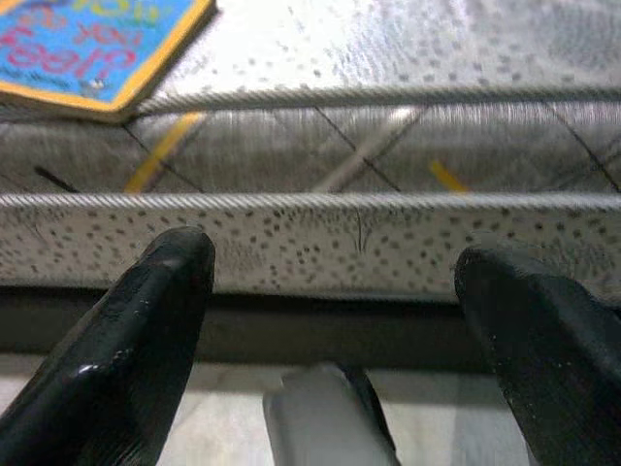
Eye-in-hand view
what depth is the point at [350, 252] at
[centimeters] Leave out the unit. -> 32.4
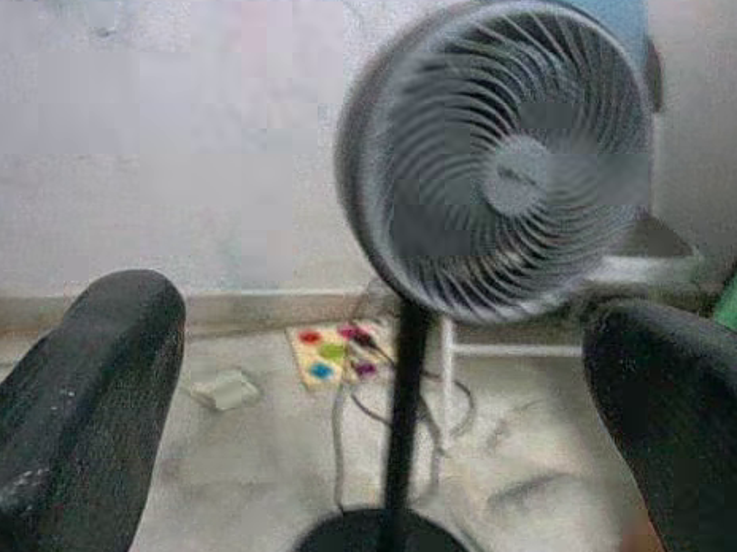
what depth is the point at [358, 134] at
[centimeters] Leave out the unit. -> 47.2
